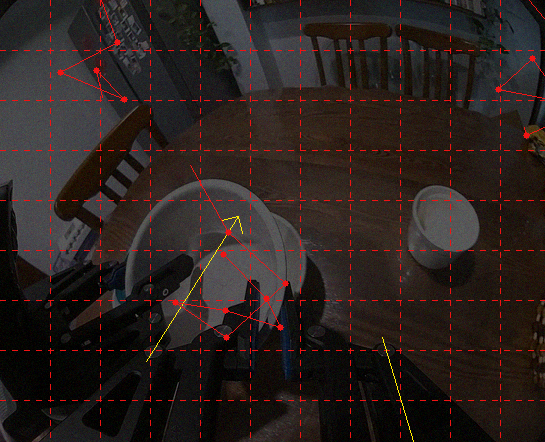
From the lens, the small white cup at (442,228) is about 8.7 in away.
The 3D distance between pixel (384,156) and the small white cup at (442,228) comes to 6.5 in.
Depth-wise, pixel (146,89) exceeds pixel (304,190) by 28.3 in.
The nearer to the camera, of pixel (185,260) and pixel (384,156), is pixel (185,260).
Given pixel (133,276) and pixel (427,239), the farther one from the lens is pixel (427,239).
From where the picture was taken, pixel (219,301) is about 6.0 in away.
